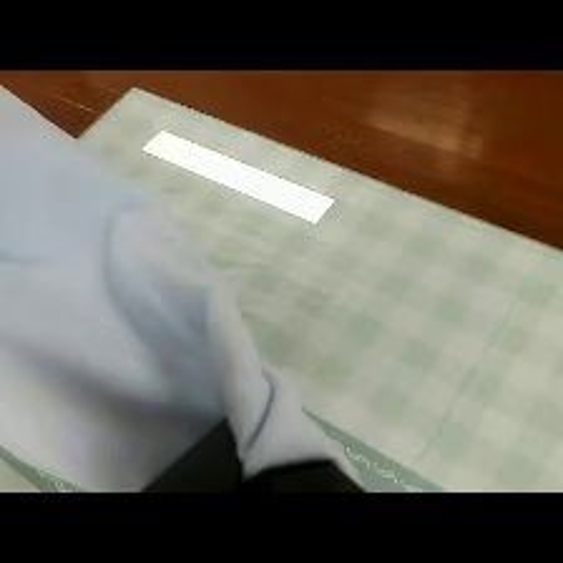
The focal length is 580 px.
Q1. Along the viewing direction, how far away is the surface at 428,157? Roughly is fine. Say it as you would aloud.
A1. eight hundred forty-nine millimetres

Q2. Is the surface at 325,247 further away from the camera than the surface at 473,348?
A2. yep

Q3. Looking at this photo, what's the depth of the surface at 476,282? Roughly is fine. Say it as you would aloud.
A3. seven hundred thirty-eight millimetres

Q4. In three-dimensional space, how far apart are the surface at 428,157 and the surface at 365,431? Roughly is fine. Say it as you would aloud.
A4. four hundred twenty-eight millimetres

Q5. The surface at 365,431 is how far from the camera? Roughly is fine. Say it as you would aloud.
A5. six hundred seventy millimetres

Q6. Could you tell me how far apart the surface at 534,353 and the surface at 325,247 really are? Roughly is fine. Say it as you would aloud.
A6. two hundred ninety-five millimetres

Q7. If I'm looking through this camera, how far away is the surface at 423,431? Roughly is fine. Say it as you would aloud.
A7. six hundred sixty-one millimetres

